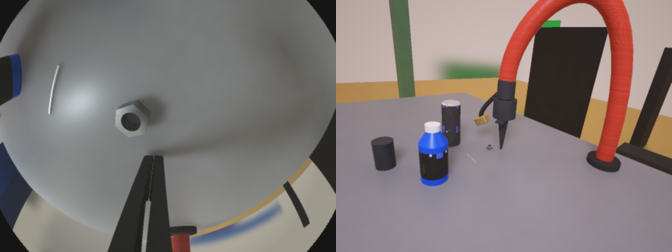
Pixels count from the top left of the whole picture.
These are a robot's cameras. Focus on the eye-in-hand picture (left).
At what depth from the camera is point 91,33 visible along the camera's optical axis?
0.046 metres

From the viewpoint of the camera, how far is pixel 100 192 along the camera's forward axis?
132 mm

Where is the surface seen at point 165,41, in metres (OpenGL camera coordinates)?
(-0.001, 0.046, -0.052)

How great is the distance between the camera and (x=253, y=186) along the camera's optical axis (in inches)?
4.97

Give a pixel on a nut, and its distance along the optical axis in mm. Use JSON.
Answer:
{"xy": [126, 123], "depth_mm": 72}

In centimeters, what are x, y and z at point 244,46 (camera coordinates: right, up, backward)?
(4.8, 5.0, -5.0)

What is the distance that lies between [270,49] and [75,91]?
5.72 inches

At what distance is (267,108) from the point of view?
0.069 m

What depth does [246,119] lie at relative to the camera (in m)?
0.074

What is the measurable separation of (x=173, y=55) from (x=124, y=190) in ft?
0.474

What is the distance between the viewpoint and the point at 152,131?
0.079 m

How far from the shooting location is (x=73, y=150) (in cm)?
9.3

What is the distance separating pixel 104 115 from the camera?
74 mm
